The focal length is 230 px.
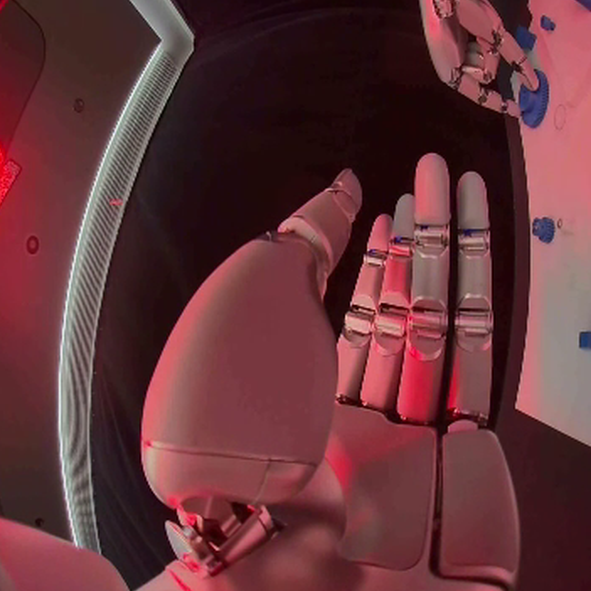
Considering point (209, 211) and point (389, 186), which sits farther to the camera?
point (209, 211)

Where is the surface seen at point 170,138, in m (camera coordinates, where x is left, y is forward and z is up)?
(0.696, 1.029, 0.662)

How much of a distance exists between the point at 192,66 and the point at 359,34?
4.018ft

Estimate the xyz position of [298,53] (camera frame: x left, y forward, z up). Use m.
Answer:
(0.004, 0.704, 0.768)

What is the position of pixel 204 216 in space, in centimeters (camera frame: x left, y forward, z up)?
(32.5, 75.7, 21.8)

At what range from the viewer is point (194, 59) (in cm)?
120.0

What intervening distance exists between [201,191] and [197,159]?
163 millimetres

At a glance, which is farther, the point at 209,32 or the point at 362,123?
the point at 209,32

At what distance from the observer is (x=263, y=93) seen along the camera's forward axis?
0.742m

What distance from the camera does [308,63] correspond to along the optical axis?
0.666m

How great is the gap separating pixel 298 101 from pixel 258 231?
15.08 inches

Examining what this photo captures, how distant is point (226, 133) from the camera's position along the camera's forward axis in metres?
0.793

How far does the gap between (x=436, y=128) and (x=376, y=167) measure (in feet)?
0.591

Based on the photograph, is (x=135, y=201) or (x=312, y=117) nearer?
(x=312, y=117)

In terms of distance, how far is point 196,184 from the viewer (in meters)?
0.819

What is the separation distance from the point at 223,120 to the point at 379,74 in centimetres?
64.1

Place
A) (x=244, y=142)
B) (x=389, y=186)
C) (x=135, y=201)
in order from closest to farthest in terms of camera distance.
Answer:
(x=389, y=186) < (x=244, y=142) < (x=135, y=201)

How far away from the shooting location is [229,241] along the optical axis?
675 millimetres

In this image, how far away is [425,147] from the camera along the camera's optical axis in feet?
1.437

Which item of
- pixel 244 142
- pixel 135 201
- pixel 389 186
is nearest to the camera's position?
pixel 389 186

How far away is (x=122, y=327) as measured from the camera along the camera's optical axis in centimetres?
94.7

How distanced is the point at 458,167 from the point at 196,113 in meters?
1.164

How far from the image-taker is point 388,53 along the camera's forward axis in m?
0.527
